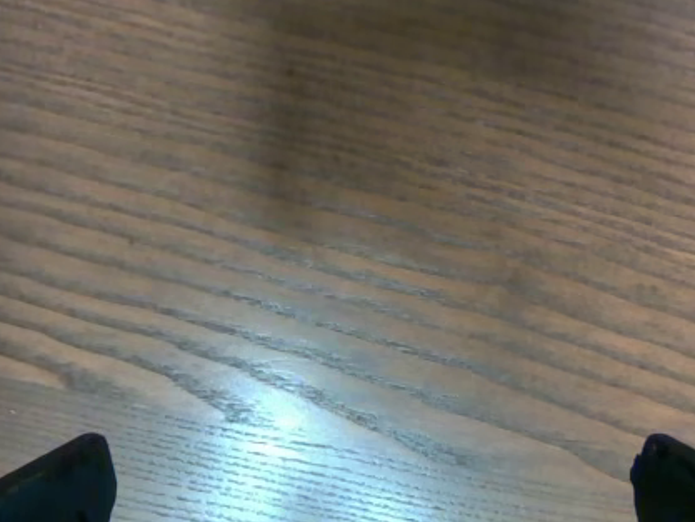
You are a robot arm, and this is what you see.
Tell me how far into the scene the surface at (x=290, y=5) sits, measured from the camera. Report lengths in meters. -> Roughly 0.189 meters from the viewpoint.
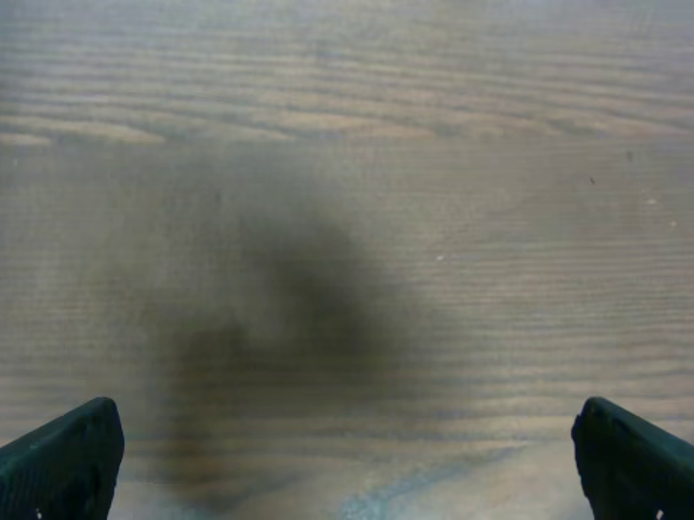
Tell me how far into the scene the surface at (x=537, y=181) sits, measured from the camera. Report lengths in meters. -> Roughly 0.285 meters from the viewpoint.
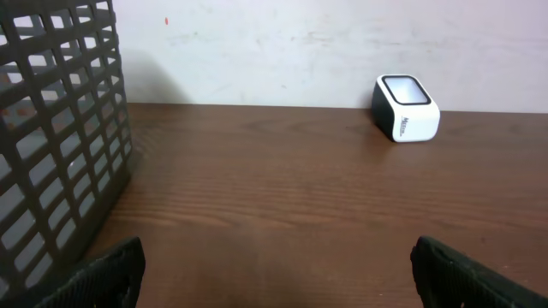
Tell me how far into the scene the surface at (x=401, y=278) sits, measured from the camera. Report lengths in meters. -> Roughly 0.271 meters from the viewpoint.
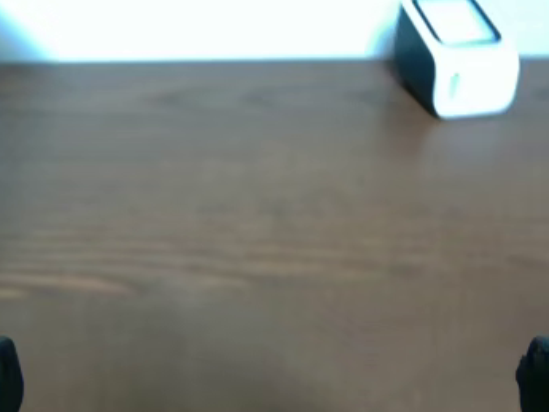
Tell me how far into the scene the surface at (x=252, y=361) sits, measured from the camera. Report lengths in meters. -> Roughly 0.277 meters from the viewpoint.
